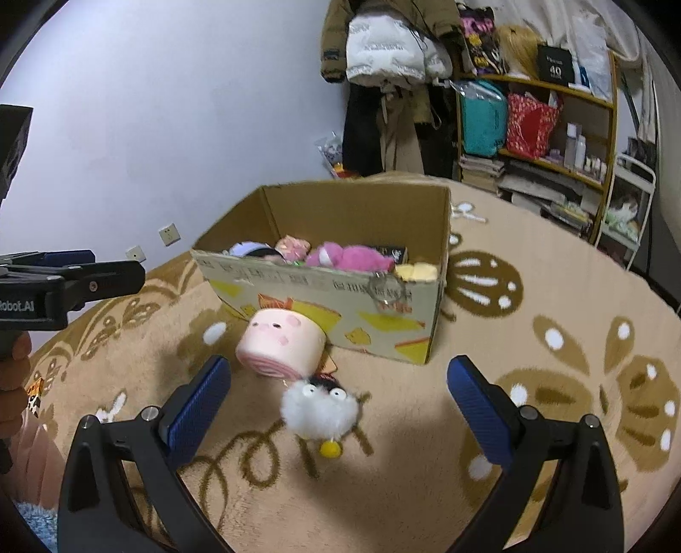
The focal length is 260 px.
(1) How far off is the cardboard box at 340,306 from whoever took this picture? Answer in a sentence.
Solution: It's about 0.208 m away.
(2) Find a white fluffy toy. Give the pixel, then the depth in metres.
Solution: 319,410, 0.179 m
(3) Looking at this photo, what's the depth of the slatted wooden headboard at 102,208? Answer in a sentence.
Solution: I can't see the slatted wooden headboard here.
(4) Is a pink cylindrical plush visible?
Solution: yep
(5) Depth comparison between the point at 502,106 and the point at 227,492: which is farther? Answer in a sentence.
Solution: The point at 502,106 is further away.
